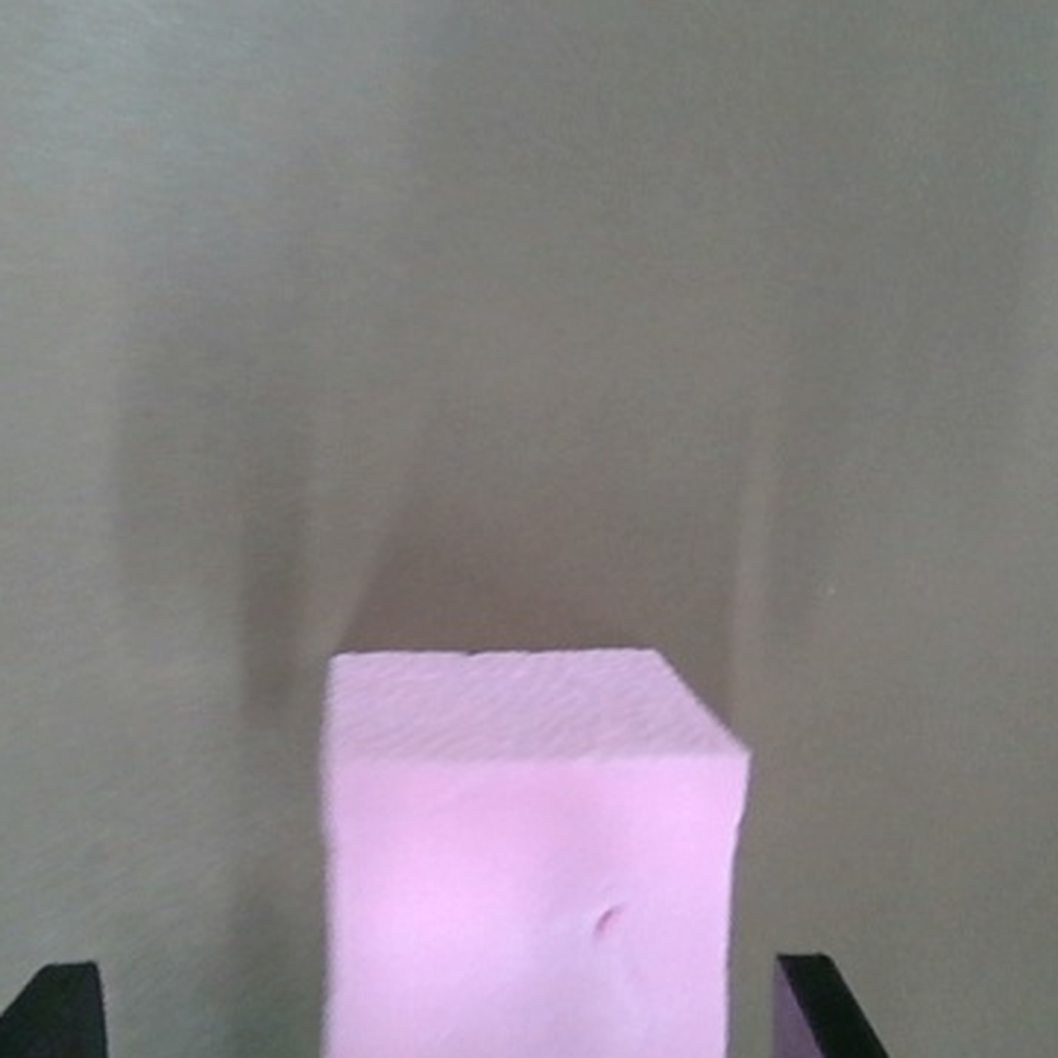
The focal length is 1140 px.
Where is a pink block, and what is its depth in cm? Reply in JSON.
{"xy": [529, 807], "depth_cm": 15.6}
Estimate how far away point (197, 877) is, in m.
0.211
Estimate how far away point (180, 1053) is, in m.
0.216
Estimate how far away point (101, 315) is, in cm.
19.5
